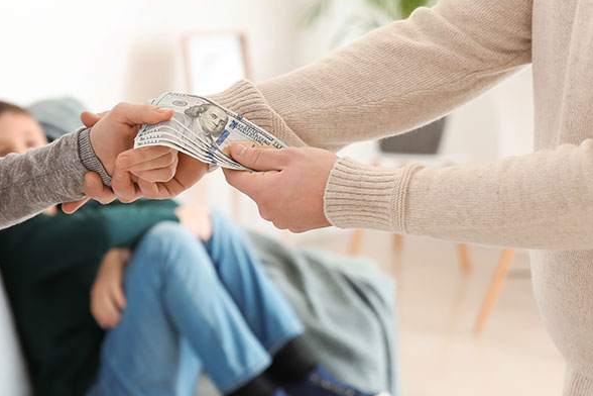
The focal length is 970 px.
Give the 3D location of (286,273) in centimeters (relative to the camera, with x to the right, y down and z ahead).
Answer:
(-3, 20, 254)

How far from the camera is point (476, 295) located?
14.0 ft

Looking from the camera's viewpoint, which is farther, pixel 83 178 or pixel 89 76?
pixel 89 76

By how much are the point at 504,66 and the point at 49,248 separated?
1.22 meters

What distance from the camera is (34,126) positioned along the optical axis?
2.21 m

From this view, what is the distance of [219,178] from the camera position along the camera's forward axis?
3866 mm

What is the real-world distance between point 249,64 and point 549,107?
291 centimetres

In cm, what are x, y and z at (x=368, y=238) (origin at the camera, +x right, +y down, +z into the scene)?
(38, 21, 502)

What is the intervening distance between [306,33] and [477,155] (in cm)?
117

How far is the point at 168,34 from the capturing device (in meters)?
3.58

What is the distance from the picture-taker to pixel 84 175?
3.80ft

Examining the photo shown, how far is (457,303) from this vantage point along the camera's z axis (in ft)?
13.5

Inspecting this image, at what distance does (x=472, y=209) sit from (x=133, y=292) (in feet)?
4.29

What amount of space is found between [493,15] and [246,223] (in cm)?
322

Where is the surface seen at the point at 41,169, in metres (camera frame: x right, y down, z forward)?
(-0.30, -0.03, 1.13)

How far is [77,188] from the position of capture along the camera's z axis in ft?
3.81

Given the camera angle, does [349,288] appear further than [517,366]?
No

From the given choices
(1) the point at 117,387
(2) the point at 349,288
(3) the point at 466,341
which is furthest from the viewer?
(3) the point at 466,341

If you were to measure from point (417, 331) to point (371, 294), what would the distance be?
134 centimetres

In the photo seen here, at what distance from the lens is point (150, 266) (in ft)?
6.83

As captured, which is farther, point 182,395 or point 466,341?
point 466,341

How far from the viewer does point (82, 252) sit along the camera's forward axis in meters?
2.12

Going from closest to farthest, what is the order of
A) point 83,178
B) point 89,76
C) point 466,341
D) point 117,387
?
point 83,178 → point 117,387 → point 89,76 → point 466,341
